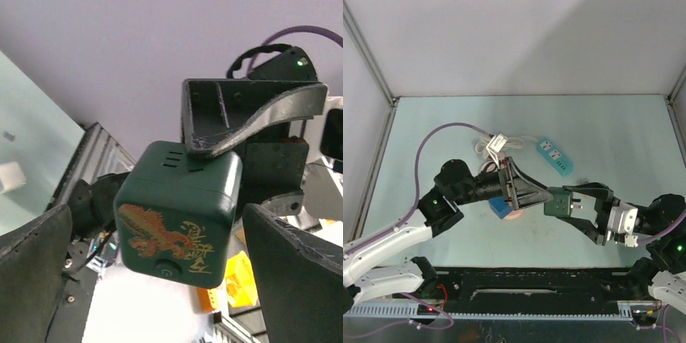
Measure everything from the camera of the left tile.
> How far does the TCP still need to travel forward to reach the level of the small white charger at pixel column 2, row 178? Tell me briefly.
About 7.9 inches.
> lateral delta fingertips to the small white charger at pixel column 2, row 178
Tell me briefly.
Maybe 9.1 inches left.
